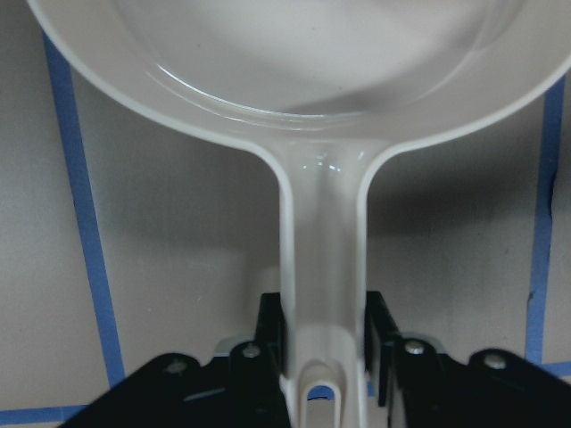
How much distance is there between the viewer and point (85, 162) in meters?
0.205

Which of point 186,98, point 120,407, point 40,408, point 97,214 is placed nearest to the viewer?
point 120,407

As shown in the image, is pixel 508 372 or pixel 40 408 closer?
pixel 508 372

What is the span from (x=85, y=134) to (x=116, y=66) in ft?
0.193

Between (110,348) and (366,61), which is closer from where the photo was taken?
(366,61)

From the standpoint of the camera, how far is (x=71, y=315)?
223mm

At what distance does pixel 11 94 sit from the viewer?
7.73 inches

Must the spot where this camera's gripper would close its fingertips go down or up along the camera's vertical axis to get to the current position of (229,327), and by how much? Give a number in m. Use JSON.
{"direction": "down", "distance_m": 0.024}

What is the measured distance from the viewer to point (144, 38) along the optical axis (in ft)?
0.604

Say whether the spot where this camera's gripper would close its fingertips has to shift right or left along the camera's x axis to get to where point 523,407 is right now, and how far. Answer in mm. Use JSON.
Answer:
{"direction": "right", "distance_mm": 40}

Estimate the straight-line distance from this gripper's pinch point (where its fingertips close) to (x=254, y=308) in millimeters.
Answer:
77

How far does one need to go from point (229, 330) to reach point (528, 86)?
18.1 cm

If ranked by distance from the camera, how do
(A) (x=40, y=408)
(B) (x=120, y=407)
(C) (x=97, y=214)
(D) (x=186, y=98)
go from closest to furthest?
1. (B) (x=120, y=407)
2. (D) (x=186, y=98)
3. (C) (x=97, y=214)
4. (A) (x=40, y=408)

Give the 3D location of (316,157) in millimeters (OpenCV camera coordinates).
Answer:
(8, -20, 149)

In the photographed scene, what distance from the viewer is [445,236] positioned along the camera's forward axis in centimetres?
22.3

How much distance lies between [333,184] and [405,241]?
90 millimetres

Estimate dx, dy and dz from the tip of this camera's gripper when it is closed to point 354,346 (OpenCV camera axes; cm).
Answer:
(1.0, 0.8, -1.3)

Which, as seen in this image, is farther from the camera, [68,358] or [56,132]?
[68,358]

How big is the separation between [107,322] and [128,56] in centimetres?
13.8

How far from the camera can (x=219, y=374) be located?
104 millimetres

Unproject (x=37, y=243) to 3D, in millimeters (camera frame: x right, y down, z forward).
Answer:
(-131, 16, 213)

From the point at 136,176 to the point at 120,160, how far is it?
1.1cm

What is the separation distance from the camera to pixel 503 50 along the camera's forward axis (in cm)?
18.1

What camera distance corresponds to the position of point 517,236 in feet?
0.738

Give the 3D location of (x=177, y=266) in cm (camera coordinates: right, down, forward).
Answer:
(-6.0, 2.8, 22.0)

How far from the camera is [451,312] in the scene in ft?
0.766

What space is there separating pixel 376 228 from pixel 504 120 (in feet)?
0.276
